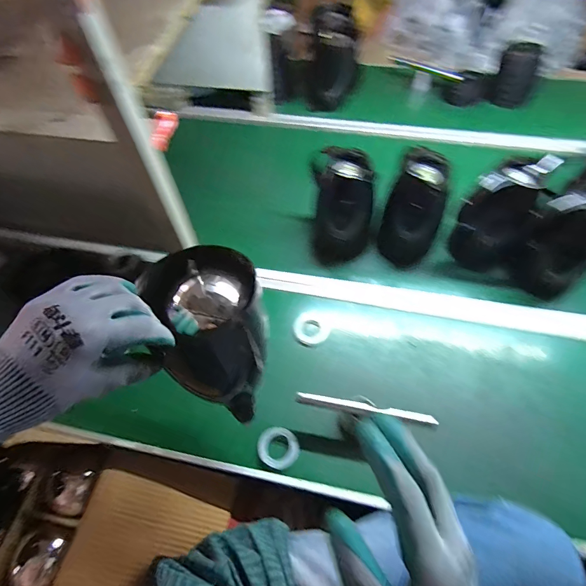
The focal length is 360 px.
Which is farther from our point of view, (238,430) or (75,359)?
(238,430)

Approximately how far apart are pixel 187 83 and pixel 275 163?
29.3 centimetres

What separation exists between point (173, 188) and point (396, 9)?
179.5 cm

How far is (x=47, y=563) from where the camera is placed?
55.8cm

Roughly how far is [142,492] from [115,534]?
0.06 metres

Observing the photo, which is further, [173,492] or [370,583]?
[173,492]

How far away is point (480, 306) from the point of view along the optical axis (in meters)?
0.68

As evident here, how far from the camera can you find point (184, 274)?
0.40m

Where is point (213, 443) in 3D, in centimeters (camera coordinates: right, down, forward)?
(-13.7, 26.1, 62.0)

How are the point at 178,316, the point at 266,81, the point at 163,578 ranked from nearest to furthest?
the point at 178,316
the point at 163,578
the point at 266,81

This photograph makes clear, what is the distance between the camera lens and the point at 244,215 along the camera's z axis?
1.04 m

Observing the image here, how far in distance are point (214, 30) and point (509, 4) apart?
1.44 meters

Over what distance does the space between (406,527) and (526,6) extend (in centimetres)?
204.7

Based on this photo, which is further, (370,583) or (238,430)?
(238,430)

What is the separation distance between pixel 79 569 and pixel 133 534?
77mm

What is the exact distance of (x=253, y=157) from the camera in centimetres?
97.3

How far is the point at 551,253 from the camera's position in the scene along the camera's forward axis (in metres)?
0.68

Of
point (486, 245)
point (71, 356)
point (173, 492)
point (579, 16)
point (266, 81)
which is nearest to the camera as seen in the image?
point (71, 356)

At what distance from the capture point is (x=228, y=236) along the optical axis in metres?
1.04

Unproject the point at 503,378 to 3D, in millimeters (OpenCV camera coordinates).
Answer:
(368, 149, 624)

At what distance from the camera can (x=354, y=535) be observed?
0.23 m

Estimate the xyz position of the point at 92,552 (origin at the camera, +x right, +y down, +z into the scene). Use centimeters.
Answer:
(-30.0, 38.8, 53.4)

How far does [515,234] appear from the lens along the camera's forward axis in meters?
0.70
